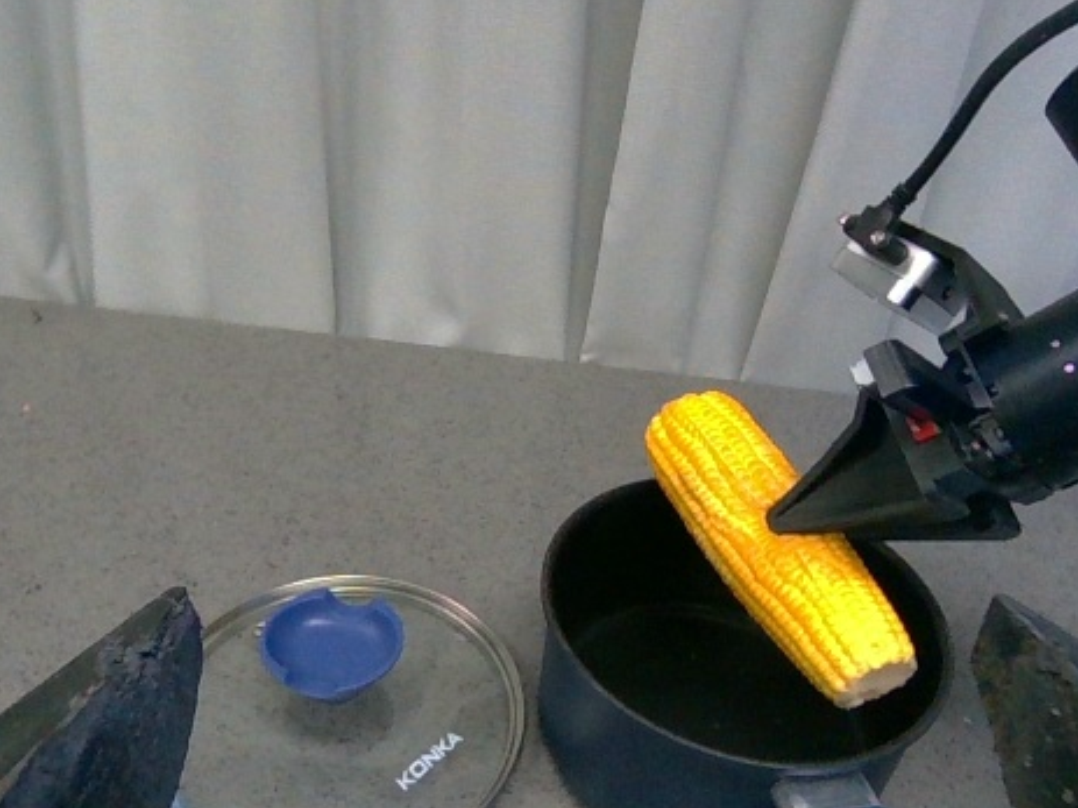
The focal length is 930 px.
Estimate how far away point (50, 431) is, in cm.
61.2
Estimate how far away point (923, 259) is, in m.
0.310
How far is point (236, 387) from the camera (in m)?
0.669
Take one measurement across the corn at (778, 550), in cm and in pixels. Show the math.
Physical size ≈ 14.3 cm
Edge pixels: (671, 404), (881, 692)
Size in pixels = √((881 - 671)² + (692 - 404)²) = 356 px
